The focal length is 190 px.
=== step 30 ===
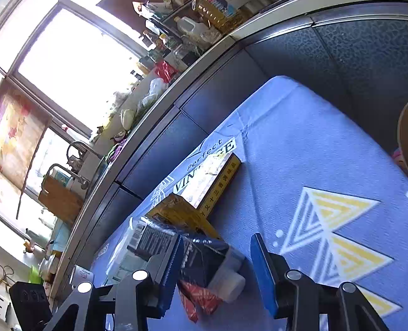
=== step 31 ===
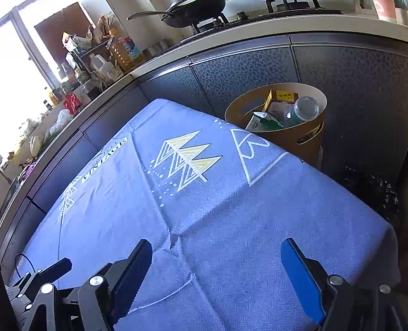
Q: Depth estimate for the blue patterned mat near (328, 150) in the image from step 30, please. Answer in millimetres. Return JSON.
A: {"value_mm": 167}
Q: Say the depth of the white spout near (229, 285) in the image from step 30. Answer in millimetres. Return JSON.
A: {"value_mm": 130}
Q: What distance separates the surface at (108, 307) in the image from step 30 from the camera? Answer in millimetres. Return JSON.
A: {"value_mm": 58}
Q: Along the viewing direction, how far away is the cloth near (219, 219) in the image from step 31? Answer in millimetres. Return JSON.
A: {"value_mm": 190}
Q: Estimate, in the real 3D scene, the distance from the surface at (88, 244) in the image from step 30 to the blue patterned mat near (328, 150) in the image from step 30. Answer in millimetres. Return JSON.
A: {"value_mm": 988}
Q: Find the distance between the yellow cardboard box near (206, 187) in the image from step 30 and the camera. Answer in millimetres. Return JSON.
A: {"value_mm": 249}
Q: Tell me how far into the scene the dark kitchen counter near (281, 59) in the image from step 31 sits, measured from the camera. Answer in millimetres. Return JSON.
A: {"value_mm": 451}
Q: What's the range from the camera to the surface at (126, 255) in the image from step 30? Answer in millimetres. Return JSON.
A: {"value_mm": 277}
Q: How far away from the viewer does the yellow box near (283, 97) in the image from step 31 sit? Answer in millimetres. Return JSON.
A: {"value_mm": 343}
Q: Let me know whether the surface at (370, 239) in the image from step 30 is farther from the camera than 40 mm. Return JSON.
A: {"value": true}
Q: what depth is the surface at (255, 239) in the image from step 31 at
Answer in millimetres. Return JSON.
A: {"value_mm": 159}
